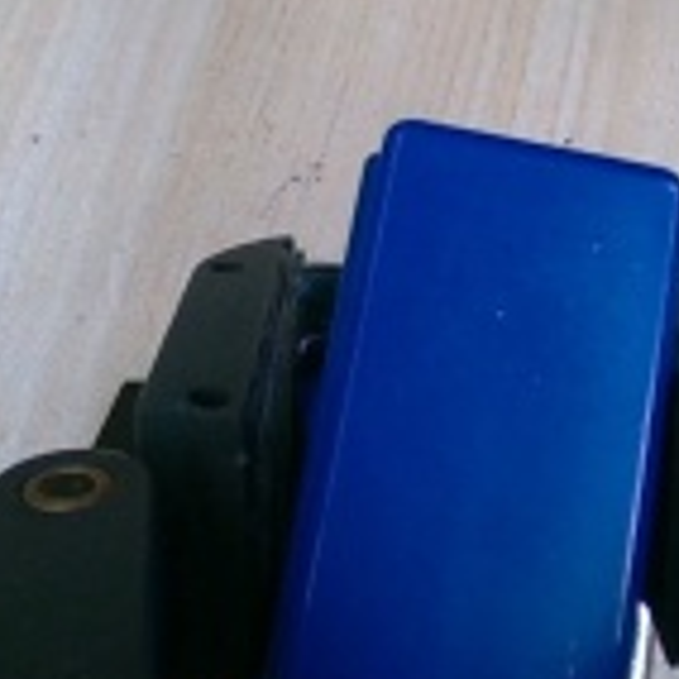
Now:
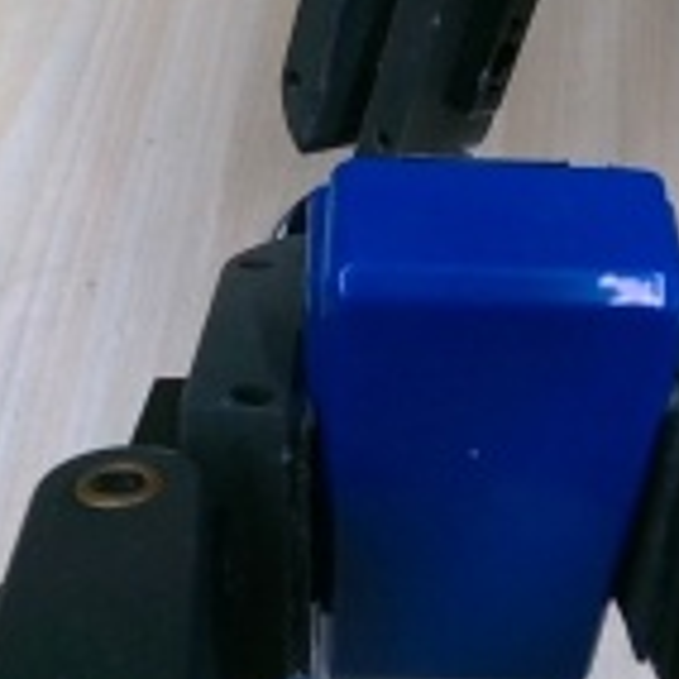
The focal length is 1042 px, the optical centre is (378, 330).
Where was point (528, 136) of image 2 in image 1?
hidden
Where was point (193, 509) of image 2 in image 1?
on the gripper
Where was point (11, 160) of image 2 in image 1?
out of view
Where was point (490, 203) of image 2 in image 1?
on the gripper
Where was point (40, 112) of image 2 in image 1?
out of view
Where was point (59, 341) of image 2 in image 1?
out of view
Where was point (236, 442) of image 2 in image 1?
on the gripper
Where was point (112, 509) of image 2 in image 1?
on the gripper
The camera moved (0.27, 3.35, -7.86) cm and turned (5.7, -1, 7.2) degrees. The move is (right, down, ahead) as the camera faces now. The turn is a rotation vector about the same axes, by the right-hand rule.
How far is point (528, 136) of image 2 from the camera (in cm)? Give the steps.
Same point in image 1: hidden, so can't triangulate
Depth by eye ≈ 21.9 cm
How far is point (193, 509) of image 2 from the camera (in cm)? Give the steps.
Same point in image 1: it moves with the camera, so can't triangulate
Depth by eye ≈ 7.0 cm
